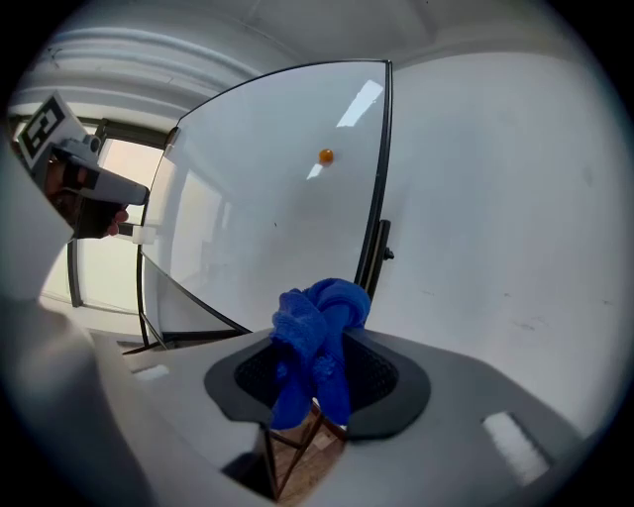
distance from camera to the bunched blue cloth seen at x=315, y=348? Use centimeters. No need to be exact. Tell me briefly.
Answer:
8 cm or so.
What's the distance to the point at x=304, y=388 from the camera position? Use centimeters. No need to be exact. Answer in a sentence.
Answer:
The depth is 7 cm.
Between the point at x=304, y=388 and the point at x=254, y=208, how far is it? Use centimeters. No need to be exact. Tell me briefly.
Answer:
Roughly 35 cm in a straight line.
